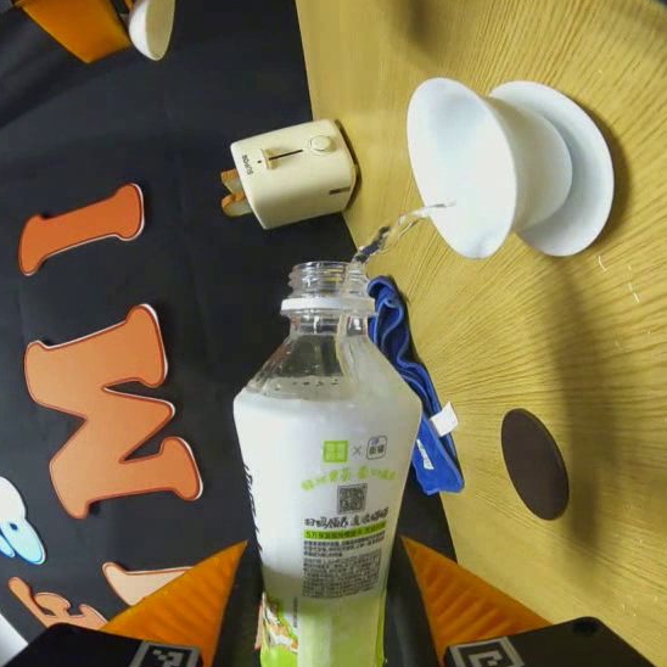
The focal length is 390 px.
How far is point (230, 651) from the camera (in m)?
0.071
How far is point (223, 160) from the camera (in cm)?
60.5
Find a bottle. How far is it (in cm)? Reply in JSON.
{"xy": [328, 410], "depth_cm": 9.4}
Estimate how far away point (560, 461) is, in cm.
22.5
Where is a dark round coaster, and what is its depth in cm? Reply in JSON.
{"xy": [533, 459], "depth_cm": 26.3}
